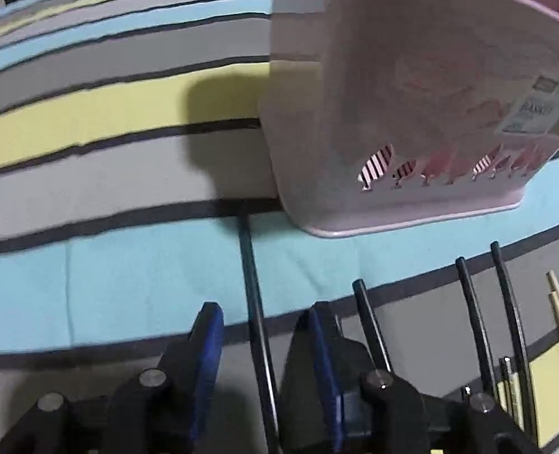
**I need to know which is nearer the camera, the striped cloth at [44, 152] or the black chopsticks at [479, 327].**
black chopsticks

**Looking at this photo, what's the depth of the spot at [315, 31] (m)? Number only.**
0.074

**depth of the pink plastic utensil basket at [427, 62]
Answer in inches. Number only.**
2.8

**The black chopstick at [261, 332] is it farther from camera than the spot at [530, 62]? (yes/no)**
Yes.

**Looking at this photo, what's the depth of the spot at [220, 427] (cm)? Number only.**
9.8

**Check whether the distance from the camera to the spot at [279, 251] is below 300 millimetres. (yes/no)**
Yes.

